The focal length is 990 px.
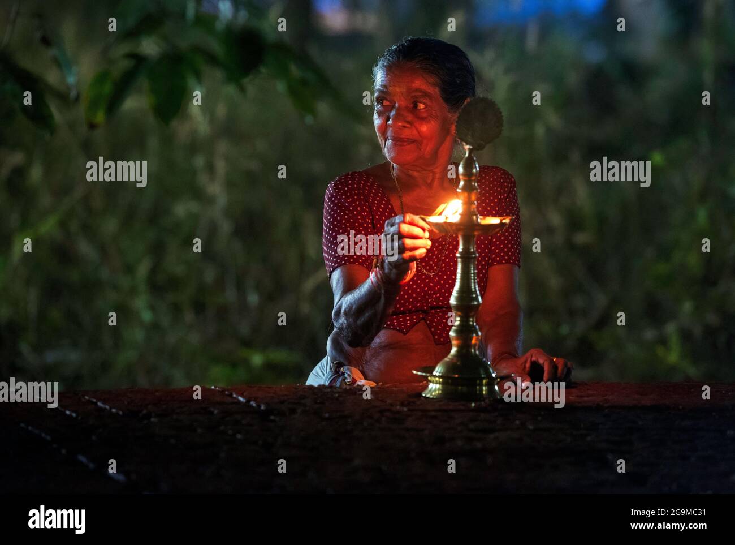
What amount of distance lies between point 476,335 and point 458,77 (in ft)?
3.28

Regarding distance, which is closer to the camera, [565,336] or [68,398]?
[68,398]

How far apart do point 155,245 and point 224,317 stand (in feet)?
2.00

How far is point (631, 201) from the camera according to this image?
19.4 feet

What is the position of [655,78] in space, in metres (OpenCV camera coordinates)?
(1.95, -1.31, 6.70)

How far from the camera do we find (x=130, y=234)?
5859 mm

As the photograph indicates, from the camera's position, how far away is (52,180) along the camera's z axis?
19.5 ft

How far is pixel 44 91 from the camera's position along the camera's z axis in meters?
2.34

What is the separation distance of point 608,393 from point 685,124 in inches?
185

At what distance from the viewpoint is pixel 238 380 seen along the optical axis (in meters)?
5.81

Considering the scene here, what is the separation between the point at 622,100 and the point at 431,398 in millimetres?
4843

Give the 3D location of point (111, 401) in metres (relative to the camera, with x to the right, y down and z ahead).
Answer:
(-0.57, 0.29, 2.21)

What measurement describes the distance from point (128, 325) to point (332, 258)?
3.20 meters

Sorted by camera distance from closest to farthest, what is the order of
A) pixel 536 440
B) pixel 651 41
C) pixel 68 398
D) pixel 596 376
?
pixel 536 440, pixel 68 398, pixel 596 376, pixel 651 41

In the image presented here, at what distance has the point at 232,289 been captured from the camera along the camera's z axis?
229 inches

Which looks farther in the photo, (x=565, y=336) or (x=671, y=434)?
(x=565, y=336)

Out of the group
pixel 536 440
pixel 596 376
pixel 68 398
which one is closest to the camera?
pixel 536 440

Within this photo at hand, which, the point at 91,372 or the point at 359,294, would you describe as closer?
the point at 359,294

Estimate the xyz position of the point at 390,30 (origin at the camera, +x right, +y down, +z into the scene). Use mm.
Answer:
(156, -1601, 6543)

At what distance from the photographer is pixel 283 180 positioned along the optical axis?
19.8 feet

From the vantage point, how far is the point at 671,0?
6.98m

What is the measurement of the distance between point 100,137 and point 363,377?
145 inches

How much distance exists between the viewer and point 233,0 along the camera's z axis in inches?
98.4
